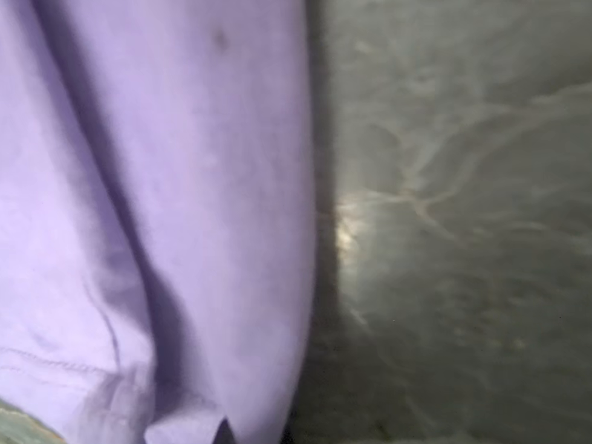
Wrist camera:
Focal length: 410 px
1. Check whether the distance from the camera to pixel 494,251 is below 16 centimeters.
Yep
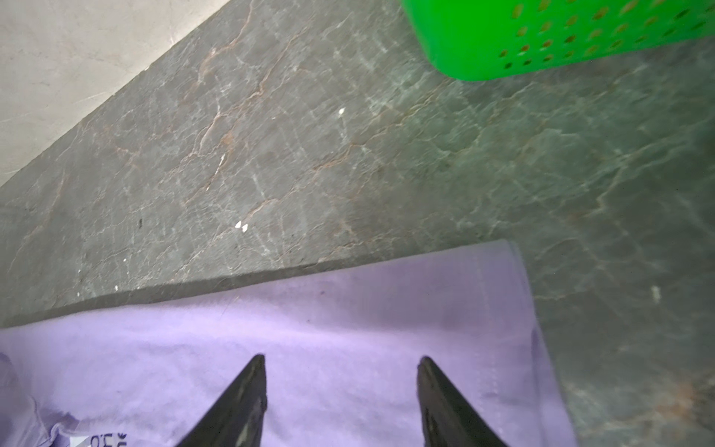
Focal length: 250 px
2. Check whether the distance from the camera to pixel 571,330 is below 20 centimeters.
Yep
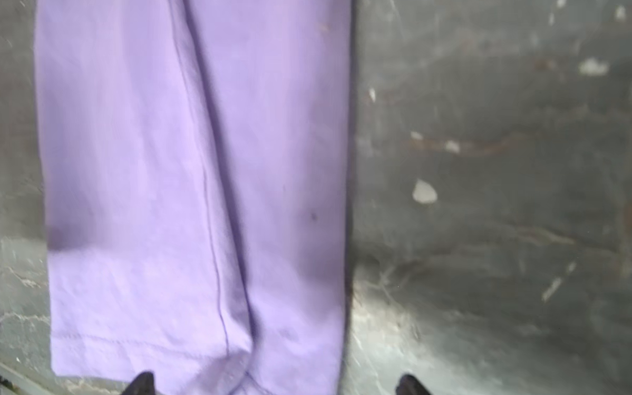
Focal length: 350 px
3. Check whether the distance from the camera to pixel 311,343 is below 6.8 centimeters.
Nope
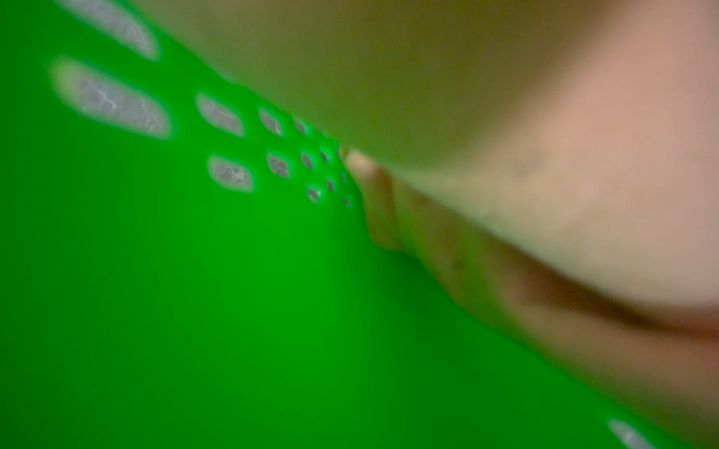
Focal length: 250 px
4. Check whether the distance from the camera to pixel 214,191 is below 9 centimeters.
Yep
